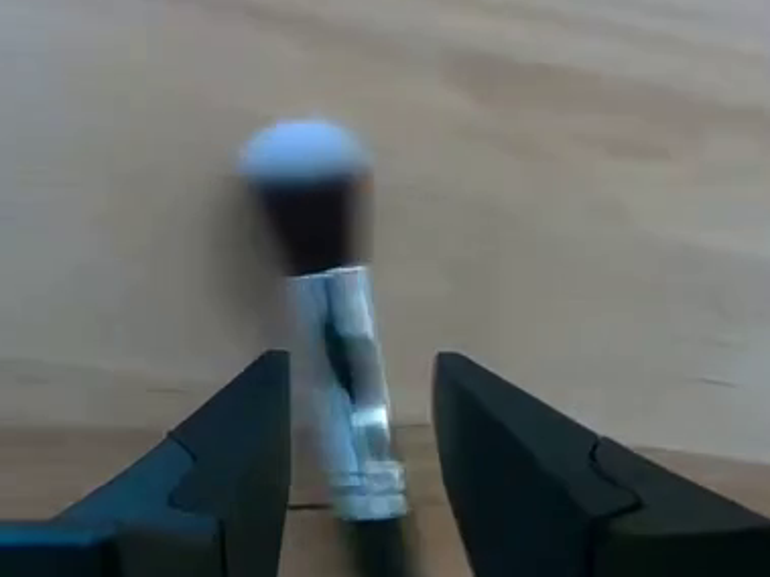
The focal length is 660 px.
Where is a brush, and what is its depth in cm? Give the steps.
Position in the image: (305, 161)
Edges: (293, 121), (406, 530)
Apparent size = sqrt((406 - 293)^2 + (530 - 121)^2) = 424 px
Physical size: about 7.9 cm
Depth = focal length * physical size / apparent size = 660 * 7.9 / 424 = 12.3 cm
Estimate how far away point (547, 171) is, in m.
0.123
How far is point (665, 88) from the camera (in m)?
0.124
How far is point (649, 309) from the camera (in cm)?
13.2
